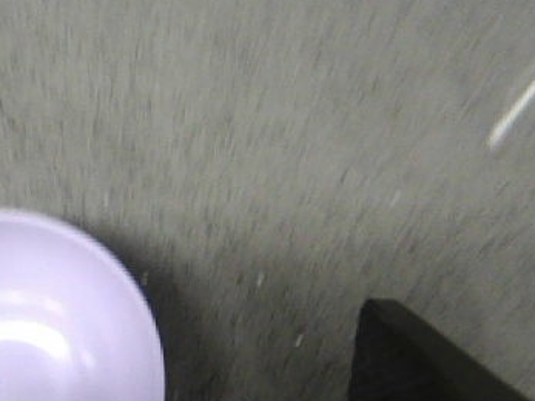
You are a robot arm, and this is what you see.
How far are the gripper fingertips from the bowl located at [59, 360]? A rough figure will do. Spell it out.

twenty centimetres

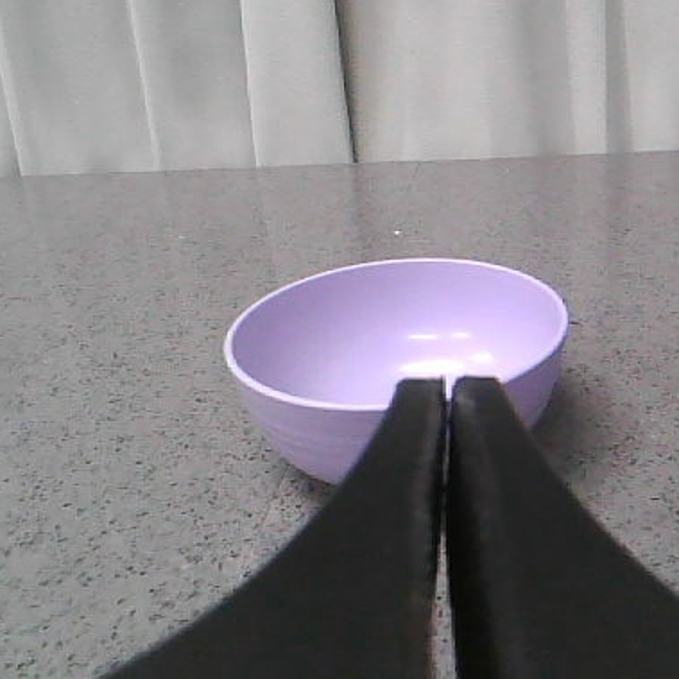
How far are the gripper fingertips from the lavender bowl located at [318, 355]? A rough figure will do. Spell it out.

twenty-seven centimetres

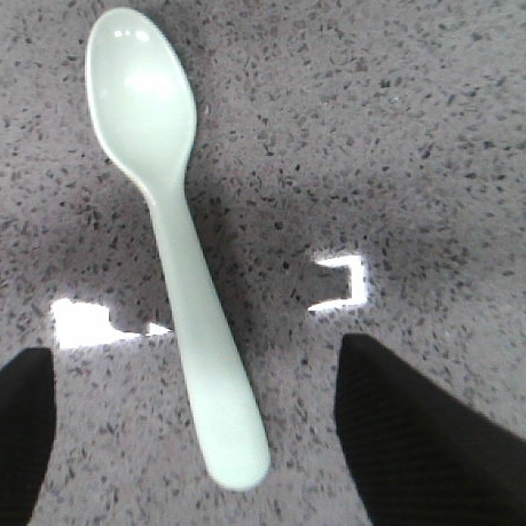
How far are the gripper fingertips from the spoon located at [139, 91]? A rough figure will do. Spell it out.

nine centimetres

